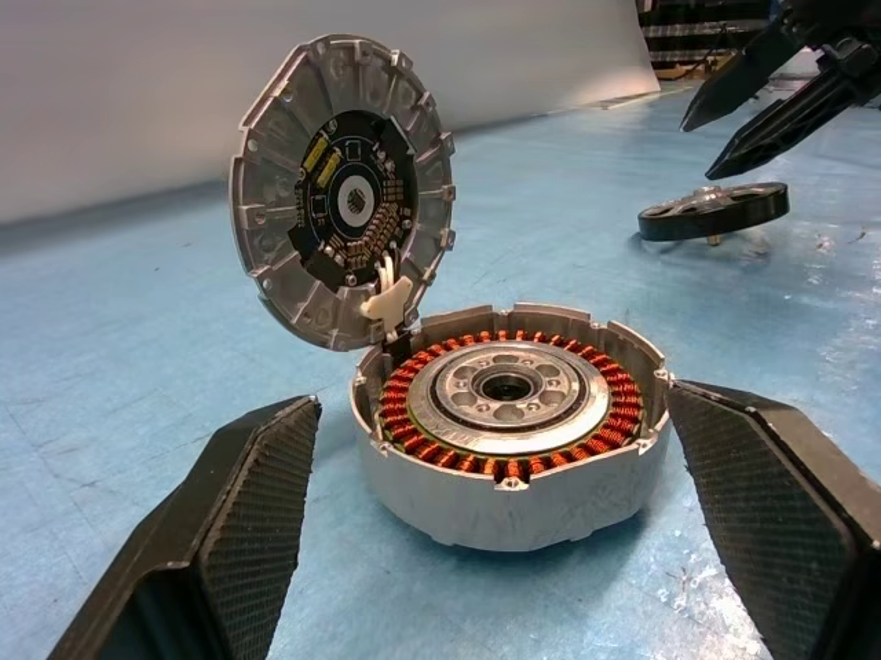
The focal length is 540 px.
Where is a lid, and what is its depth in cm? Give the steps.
Position in the image: (344, 191)
Edge pixels: (342, 35), (342, 349)
Apparent size = 349 − 35 = 314 px
Real size ≈ 8.8 cm
Distance from the camera = focal length × real size / apparent size = 540 × 8.8 / 314 = 15.1 cm
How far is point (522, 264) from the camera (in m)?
0.319
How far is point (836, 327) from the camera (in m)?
0.234
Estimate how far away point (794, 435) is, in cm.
7.5
